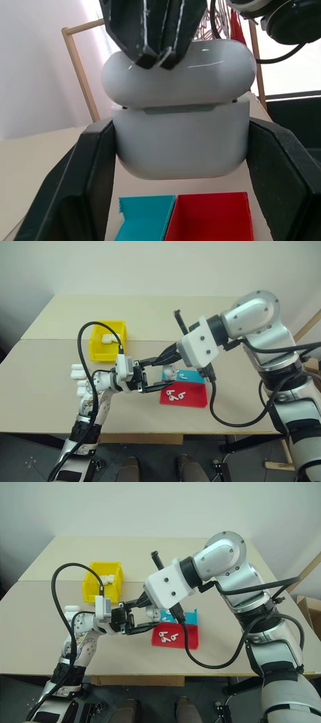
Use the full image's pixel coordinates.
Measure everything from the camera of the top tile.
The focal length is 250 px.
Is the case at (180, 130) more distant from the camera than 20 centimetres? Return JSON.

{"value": false}

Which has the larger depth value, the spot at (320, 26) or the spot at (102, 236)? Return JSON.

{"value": "spot at (320, 26)"}

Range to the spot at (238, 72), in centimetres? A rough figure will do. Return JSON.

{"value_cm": 8}

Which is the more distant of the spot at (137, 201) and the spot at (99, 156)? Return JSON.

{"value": "spot at (137, 201)"}

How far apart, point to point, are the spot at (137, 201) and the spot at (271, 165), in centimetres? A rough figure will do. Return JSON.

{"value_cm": 23}

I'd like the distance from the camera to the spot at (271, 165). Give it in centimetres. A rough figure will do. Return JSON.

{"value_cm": 8}

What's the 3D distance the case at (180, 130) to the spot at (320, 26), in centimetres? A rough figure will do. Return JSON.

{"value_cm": 24}

